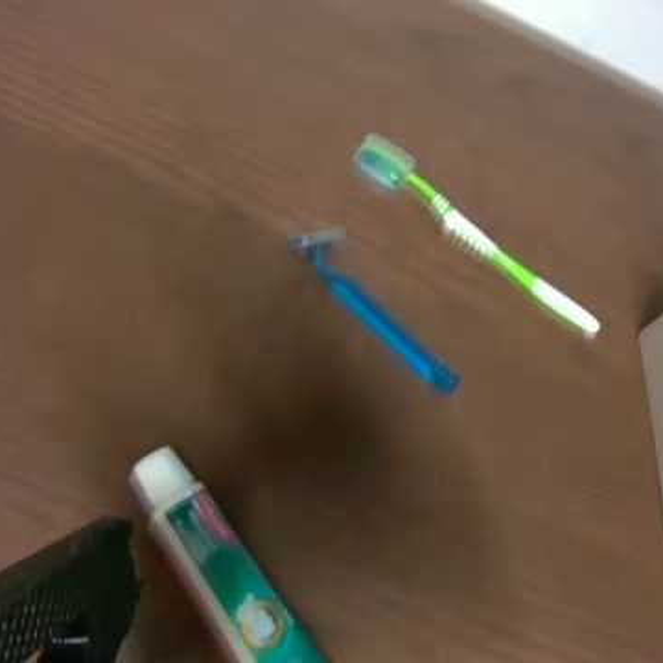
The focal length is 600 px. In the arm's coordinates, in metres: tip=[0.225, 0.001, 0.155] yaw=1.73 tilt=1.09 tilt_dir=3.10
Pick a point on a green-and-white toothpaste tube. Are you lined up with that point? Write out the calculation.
Green-and-white toothpaste tube: pixel (260, 634)
Going straight down, the gripper lands at: (252, 648)
Offset right in the picture ~ 0.003 m
Offset up in the picture ~ 0.005 m
Picture right, in the arm's axes = (cos(yaw), sin(yaw)) = (cos(1.73), sin(1.73)) = (-0.159, 0.987)
Picture up, in the arm's axes = (-sin(yaw), cos(yaw)) = (-0.987, -0.159)
Move = offset right * picture right + offset up * picture up = 0.003 * (-0.159, 0.987) + 0.005 * (-0.987, -0.159) = (-0.005, 0.002) m
New position = tip + move = (0.225, 0.001) + (-0.005, 0.002) = (0.220, 0.003) m
Distance to move = sqrt((-0.005)**2 + 0.002**2) = 0.005 m
Lined up (within 0.02 m)? 0.005 < 0.02, so yes
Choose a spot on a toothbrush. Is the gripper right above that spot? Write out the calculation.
Toothbrush: pixel (382, 162)
Going straight down, the gripper lands at: (252, 648)
Offset right in the picture ~ 0.038 m
Offset up in the picture ~ 0.272 m
Picture right, in the arm's axes = (cos(yaw), sin(yaw)) = (cos(1.73), sin(1.73)) = (-0.159, 0.987)
Picture up, in the arm's axes = (-sin(yaw), cos(yaw)) = (-0.987, -0.159)
Move = offset right * picture right + offset up * picture up = 0.038 * (-0.159, 0.987) + 0.272 * (-0.987, -0.159) = (-0.275, -0.006) m
New position = tip + move = (0.225, 0.001) + (-0.275, -0.006) = (-0.050, -0.005) m
Distance to move = sqrt((-0.275)**2 + (-0.006)**2) = 0.275 m
Lined up (within 0.02 m)? 0.275 >= 0.02, so no
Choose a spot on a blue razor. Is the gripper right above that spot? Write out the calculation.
Blue razor: pixel (314, 242)
Going straight down, the gripper lands at: (252, 648)
Offset right in the picture ~ 0.004 m
Offset up in the picture ~ 0.201 m
Picture right, in the arm's axes = (cos(yaw), sin(yaw)) = (cos(1.73), sin(1.73)) = (-0.159, 0.987)
Picture up, in the arm's axes = (-sin(yaw), cos(yaw)) = (-0.987, -0.159)
Move = offset right * picture right + offset up * picture up = 0.004 * (-0.159, 0.987) + 0.201 * (-0.987, -0.159) = (-0.199, -0.028) m
New position = tip + move = (0.225, 0.001) + (-0.199, -0.028) = (0.026, -0.027) m
Distance to move = sqrt((-0.199)**2 + (-0.028)**2) = 0.201 m
Lined up (within 0.02 m)? 0.201 >= 0.02, so no
